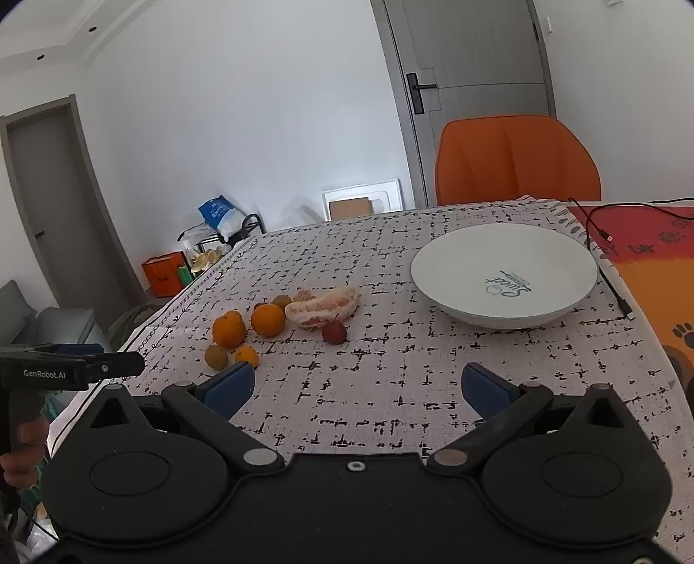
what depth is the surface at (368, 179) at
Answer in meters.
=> 1.797 m or so.
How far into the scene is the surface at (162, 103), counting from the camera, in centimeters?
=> Roughly 172.0 cm.
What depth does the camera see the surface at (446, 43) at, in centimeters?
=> Somewhere near 128.7 cm.
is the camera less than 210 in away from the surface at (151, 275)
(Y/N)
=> Y.
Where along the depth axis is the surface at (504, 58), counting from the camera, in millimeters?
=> 1257 mm or so.
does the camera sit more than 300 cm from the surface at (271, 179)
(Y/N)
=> N.
